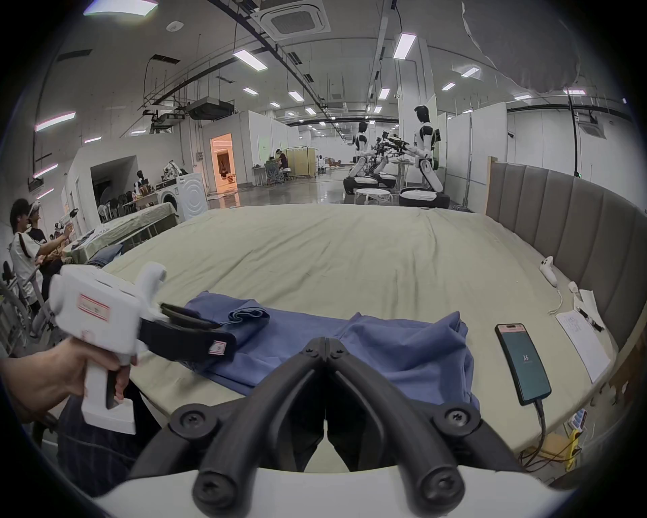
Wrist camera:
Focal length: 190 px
Query: Please estimate how far pixel (198,134) lies from pixel (291,296).
[A] 886.1 cm
[B] 1813.3 cm
[C] 3710.6 cm
Result: A
Query: Please estimate how far pixel (258,261) lies from pixel (290,335).
[A] 47.5 cm
[B] 77.8 cm
[C] 127.5 cm
[D] 29.0 cm
Result: D
Query: Please estimate how far pixel (483,224) lies from pixel (257,129).
[A] 1598.1 cm
[B] 3119.3 cm
[C] 419.5 cm
[D] 818.7 cm
Result: D
Query: closest to cam between pixel (198,134) and pixel (410,263)?
[A] pixel (410,263)
[B] pixel (198,134)
Result: A
